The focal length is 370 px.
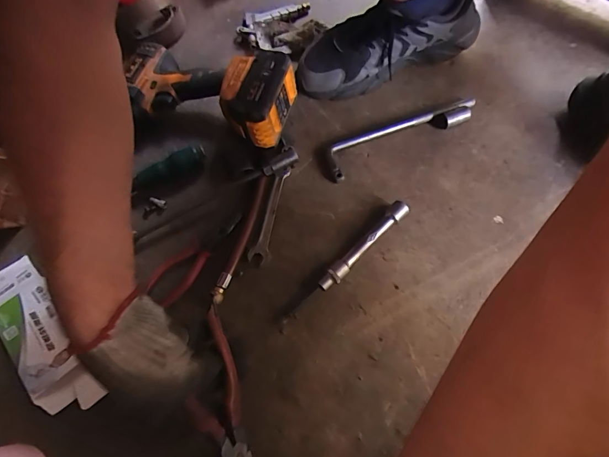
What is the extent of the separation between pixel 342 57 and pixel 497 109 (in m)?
0.241

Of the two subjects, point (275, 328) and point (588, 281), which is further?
point (275, 328)

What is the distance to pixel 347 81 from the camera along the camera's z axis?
52.7cm

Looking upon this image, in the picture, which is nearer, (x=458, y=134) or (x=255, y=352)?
(x=255, y=352)

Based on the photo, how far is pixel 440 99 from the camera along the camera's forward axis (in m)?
0.553

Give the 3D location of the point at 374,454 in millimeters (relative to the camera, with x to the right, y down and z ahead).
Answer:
(70, 226, 367)

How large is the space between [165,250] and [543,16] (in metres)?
0.719

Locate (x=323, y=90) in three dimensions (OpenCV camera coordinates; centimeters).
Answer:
(2.8, -20.0, 53.2)

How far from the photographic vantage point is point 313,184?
1.617 ft

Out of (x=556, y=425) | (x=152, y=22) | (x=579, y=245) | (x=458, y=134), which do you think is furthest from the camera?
(x=152, y=22)

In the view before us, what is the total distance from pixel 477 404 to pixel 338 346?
240 millimetres

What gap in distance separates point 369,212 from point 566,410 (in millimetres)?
333

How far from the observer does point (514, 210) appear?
47.5 centimetres

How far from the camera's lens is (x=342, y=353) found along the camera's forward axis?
1.330 ft

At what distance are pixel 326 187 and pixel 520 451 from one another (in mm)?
370

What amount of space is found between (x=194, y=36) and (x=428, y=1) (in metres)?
0.390

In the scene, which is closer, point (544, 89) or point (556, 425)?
point (556, 425)

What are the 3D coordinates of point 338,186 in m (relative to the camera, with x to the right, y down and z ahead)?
(0.046, -0.057, 0.490)

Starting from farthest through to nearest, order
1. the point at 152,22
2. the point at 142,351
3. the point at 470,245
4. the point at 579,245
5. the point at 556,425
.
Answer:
the point at 152,22 > the point at 470,245 > the point at 142,351 > the point at 579,245 > the point at 556,425

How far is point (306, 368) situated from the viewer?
1.309 ft

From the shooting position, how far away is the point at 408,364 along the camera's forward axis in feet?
1.311

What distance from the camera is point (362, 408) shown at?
38.3cm

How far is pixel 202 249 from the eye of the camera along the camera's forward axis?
45.4cm
